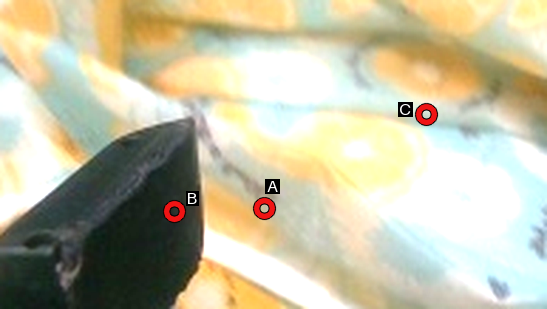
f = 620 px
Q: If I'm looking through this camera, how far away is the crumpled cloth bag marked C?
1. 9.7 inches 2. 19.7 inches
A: 1. 9.7 inches
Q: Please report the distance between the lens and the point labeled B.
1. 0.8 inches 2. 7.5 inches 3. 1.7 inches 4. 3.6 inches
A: 4. 3.6 inches
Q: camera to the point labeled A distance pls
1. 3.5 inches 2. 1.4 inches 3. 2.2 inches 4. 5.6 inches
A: 4. 5.6 inches
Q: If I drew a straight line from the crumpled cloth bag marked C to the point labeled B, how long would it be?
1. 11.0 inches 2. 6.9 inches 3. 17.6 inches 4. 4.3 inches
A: 2. 6.9 inches
